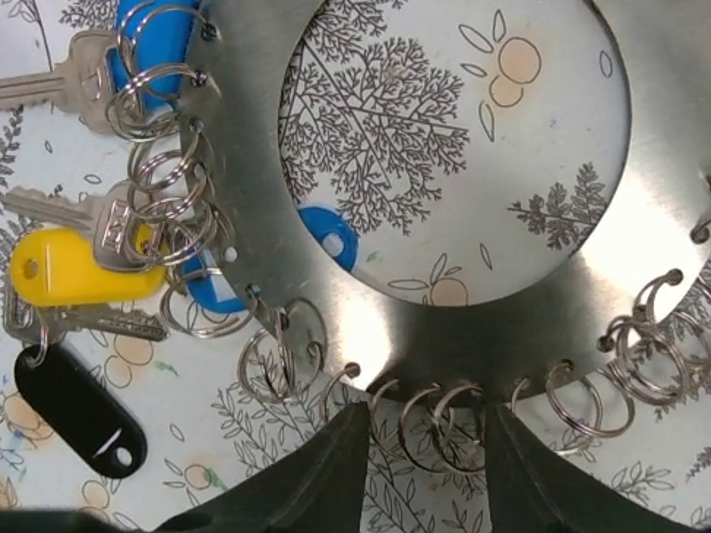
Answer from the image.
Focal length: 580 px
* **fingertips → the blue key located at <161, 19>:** 121mm
